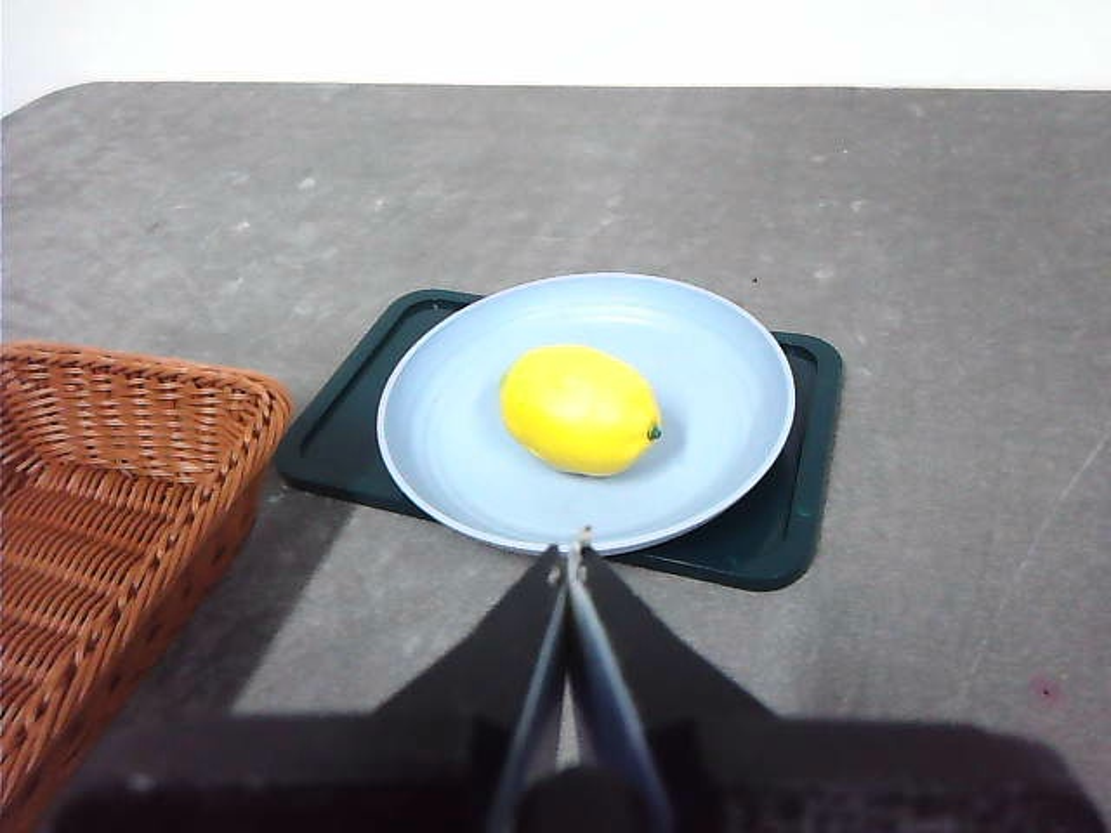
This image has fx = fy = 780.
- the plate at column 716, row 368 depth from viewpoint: 40 centimeters
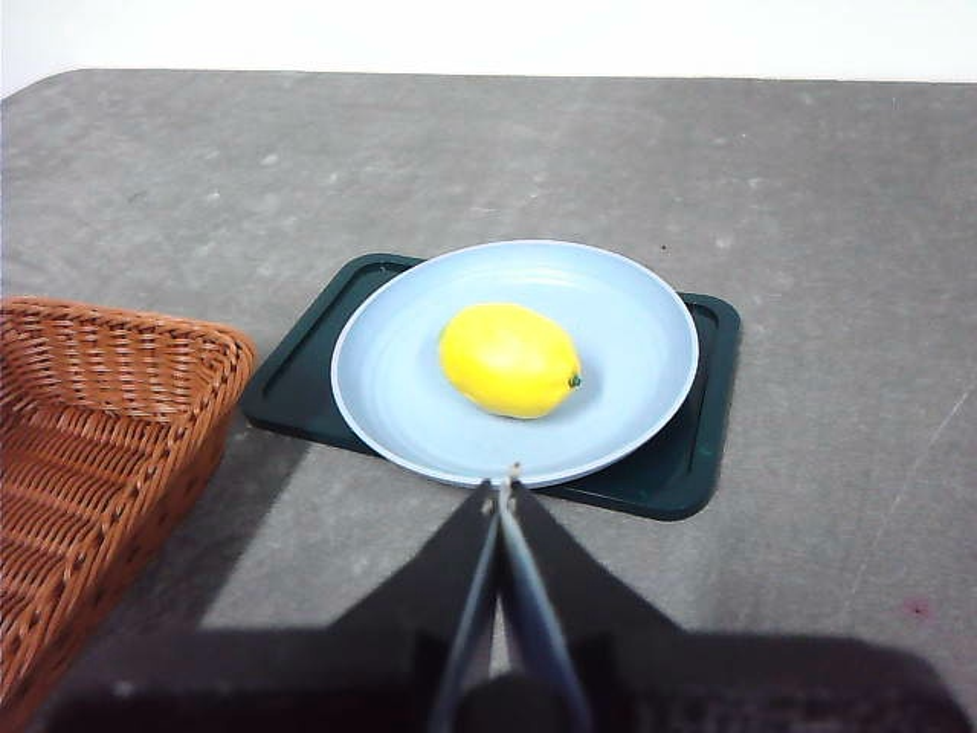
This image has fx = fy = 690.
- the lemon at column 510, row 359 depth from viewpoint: 33 centimeters
